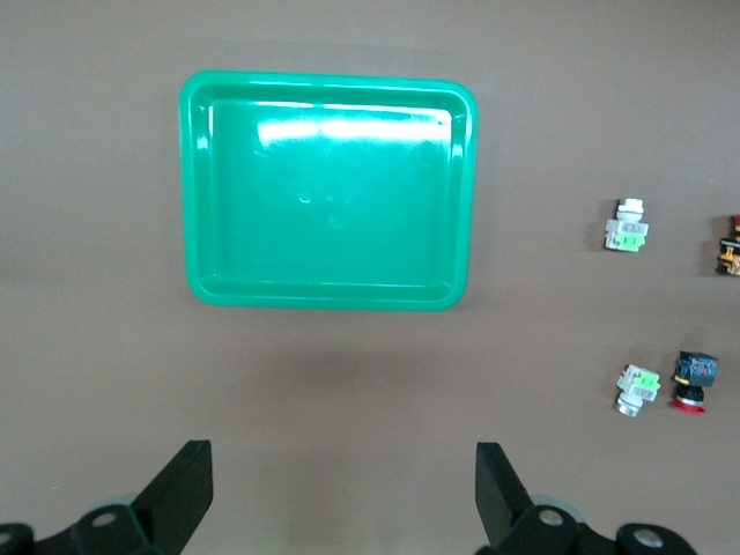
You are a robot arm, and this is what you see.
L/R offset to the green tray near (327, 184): 1.8in to the left
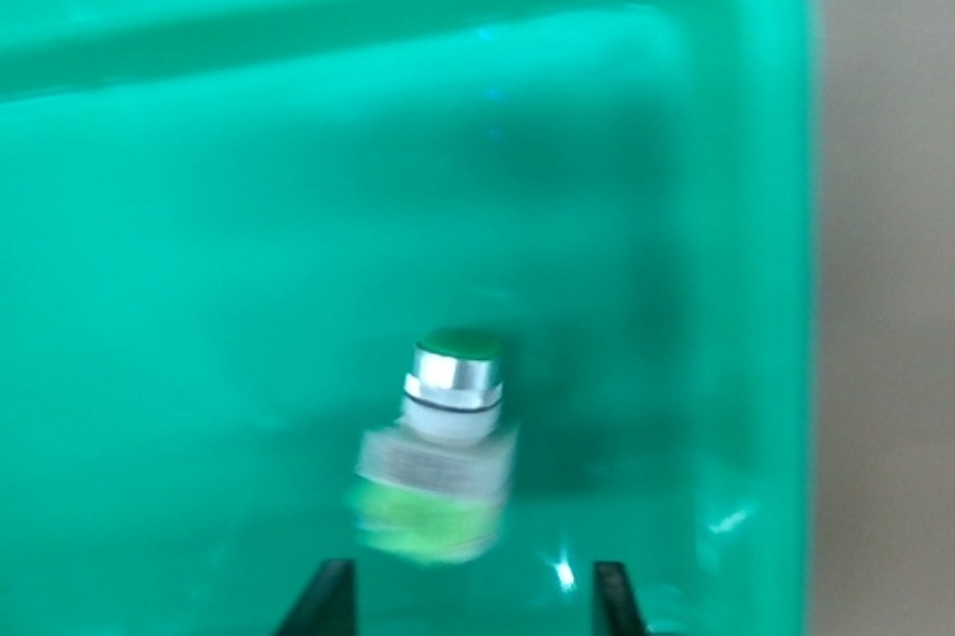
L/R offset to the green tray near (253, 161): 2.6in to the left
